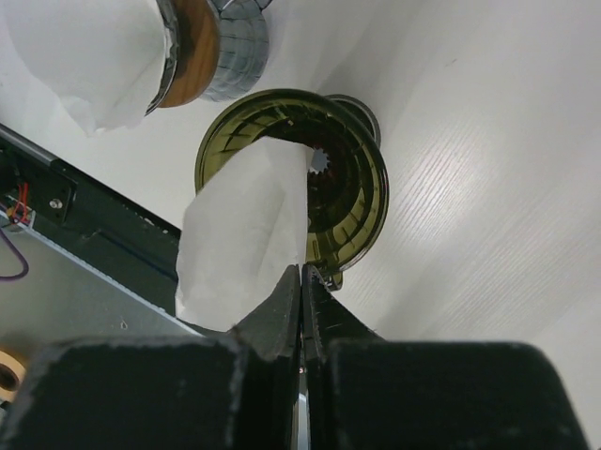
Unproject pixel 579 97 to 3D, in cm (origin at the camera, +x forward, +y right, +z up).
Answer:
(32.3, 24.5, 11.6)

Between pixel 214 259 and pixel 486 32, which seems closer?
pixel 214 259

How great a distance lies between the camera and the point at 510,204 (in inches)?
14.58

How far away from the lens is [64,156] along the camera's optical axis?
46.7 centimetres

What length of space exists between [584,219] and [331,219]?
0.947ft

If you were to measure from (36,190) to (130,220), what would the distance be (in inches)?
5.39

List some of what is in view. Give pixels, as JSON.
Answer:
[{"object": "coffee filter", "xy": [246, 233]}]

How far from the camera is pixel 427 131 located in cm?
36.2

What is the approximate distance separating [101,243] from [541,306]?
0.553 m

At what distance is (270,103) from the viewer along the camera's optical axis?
0.182m

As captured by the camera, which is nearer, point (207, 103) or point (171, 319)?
point (207, 103)

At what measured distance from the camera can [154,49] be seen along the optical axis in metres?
0.280

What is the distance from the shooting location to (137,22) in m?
0.264

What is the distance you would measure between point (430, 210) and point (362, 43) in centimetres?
18.1

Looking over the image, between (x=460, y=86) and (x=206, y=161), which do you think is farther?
(x=460, y=86)

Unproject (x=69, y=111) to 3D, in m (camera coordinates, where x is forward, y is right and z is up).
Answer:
(0.231, -0.149, 0.074)

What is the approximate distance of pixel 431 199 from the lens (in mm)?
386

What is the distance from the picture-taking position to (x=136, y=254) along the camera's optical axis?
49.5cm
